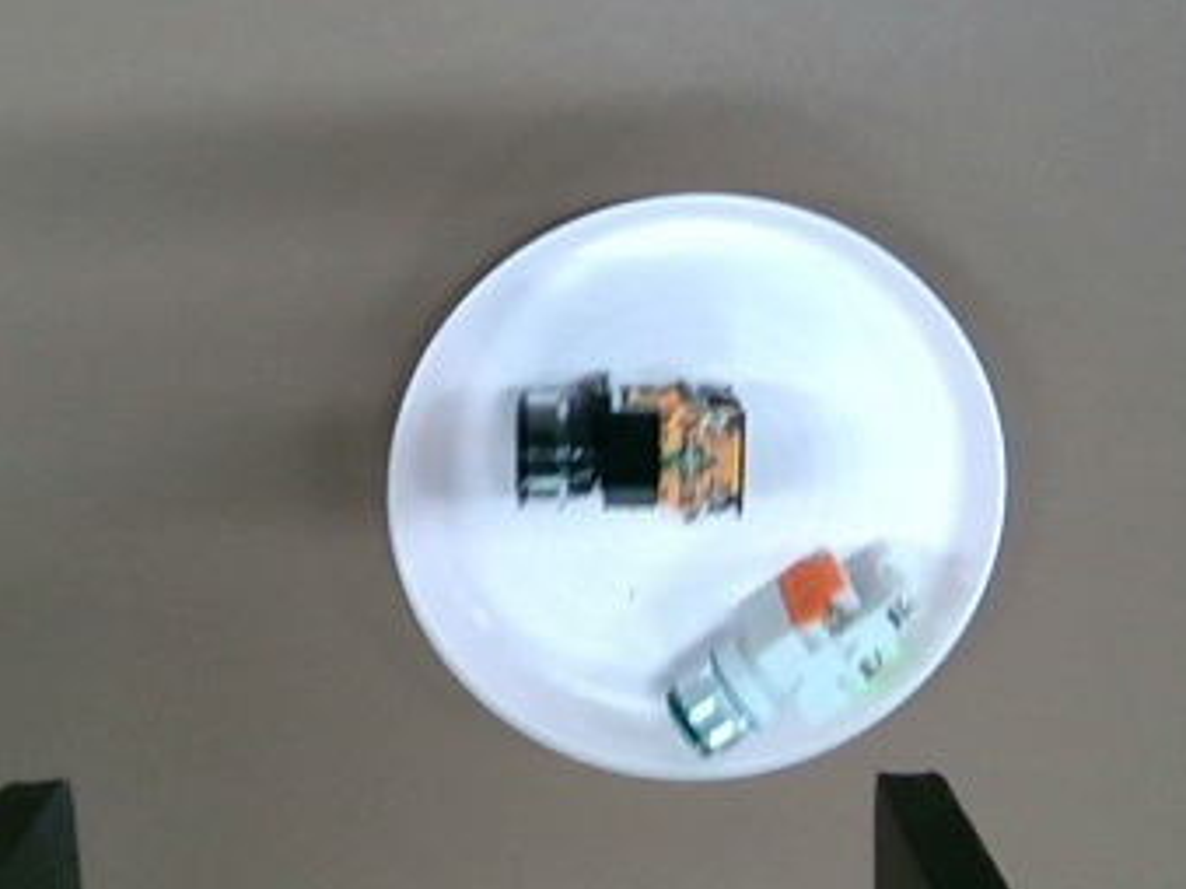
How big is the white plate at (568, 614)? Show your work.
Real size ≈ 18.6 cm
Opposite edges: (390, 488), (1002, 488)
Apparent size = 1002 − 390 = 612 px
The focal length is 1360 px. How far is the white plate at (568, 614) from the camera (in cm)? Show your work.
Depth = focal length × real size / apparent size = 1360 × 18.6 / 612 = 41.3 cm
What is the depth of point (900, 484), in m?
0.420
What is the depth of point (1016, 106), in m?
0.400
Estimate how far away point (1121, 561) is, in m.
0.431
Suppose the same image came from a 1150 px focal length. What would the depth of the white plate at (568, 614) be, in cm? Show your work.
Depth = focal length × real size / apparent size = 1150 × 18.6 / 612 = 35.0 cm
